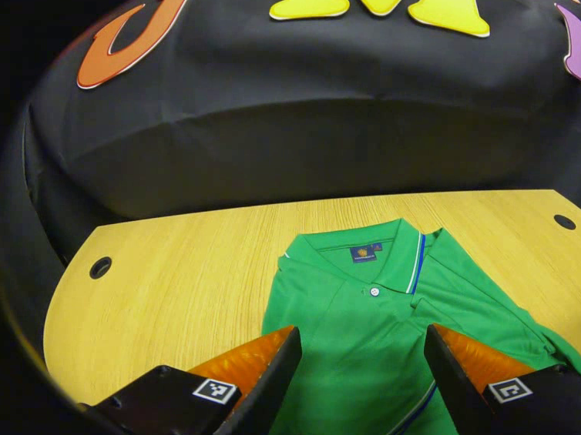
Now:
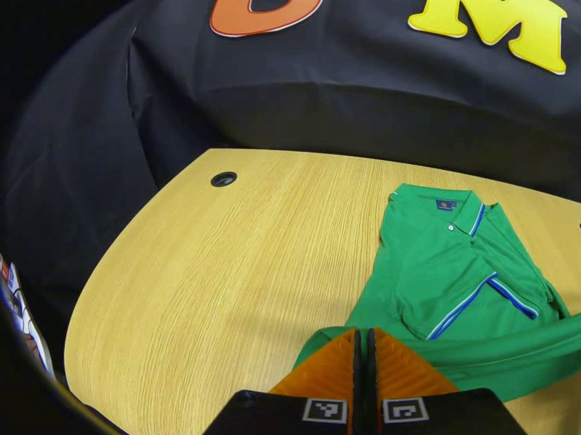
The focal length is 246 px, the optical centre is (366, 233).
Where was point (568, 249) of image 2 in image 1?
[551, 256]
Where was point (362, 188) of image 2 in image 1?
[244, 254]
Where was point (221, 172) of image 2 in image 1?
[99, 258]
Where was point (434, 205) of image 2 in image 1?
[349, 257]
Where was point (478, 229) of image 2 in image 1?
[420, 278]
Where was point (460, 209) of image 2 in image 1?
[388, 252]
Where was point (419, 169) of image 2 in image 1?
[327, 205]
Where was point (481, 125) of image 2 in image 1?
[395, 124]
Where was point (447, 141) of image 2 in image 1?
[352, 156]
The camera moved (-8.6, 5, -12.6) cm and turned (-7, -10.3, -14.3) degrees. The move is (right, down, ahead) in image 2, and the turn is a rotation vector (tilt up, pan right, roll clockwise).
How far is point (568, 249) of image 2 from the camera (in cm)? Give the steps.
Same point in image 1: (551, 256)
Lens distortion: too large to triangulate
Depth ≈ 35.0 cm
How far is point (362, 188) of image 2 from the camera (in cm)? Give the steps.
Same point in image 1: (244, 254)
Lens distortion: too large to triangulate
Depth ≈ 41.0 cm
